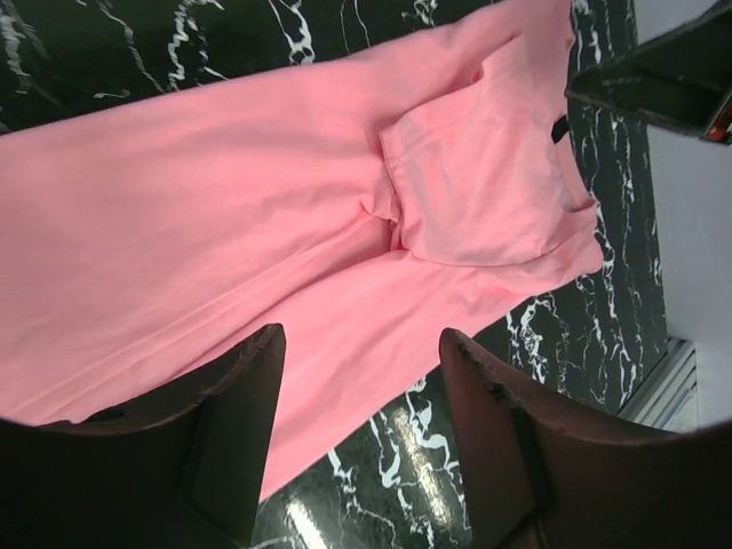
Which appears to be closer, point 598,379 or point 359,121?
point 359,121

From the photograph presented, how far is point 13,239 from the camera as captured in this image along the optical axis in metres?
0.181

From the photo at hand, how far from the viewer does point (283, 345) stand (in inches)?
5.77

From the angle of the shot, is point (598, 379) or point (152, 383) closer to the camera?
point (152, 383)

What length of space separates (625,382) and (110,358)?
0.547 m

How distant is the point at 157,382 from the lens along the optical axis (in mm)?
220

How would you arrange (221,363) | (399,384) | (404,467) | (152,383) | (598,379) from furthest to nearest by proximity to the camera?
(598,379) > (404,467) > (399,384) > (152,383) > (221,363)

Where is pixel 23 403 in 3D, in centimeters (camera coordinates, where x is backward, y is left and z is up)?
(-19.0, 14.9, -5.4)

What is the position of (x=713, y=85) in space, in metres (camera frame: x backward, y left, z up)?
(-0.245, -0.192, 0.107)

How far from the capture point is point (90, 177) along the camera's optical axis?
0.194 meters

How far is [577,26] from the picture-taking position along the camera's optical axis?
390mm

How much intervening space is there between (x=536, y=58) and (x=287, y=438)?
1.084 feet

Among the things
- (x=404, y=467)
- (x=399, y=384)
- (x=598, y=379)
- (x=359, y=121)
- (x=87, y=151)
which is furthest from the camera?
(x=598, y=379)

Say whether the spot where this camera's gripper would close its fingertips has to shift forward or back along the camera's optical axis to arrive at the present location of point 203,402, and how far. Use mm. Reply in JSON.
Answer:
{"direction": "back", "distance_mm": 69}

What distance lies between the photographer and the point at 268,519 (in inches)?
10.79

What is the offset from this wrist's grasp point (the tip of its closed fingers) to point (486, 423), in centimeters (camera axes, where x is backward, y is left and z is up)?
(5.3, -2.8, -1.2)

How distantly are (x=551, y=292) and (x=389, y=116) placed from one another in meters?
0.242

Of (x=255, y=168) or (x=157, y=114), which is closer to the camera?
(x=157, y=114)

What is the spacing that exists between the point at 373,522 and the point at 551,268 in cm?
24.6

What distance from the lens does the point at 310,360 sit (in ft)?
0.880

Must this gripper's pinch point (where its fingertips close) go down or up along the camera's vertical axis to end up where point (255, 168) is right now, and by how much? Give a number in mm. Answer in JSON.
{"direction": "up", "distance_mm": 77}

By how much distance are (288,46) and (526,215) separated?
0.745 feet

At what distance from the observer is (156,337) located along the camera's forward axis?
0.217 m

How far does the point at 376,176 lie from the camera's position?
0.272 meters

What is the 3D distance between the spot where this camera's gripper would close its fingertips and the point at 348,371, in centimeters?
14.2

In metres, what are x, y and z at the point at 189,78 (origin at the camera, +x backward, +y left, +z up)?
(-0.216, 0.087, 0.098)

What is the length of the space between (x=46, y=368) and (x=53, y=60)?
0.434ft
